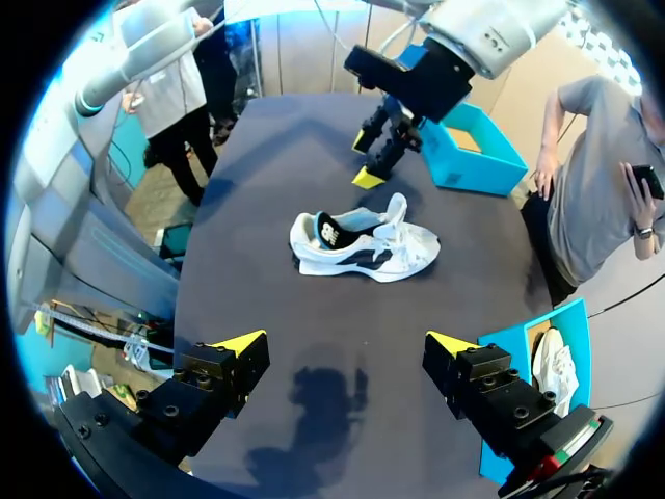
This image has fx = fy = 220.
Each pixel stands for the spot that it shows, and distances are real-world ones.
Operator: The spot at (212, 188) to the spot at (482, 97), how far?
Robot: Approximately 2595 millimeters.
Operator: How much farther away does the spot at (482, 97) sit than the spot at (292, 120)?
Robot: 891 millimeters behind.
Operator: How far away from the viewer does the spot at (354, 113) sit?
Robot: It's 695 millimeters away.
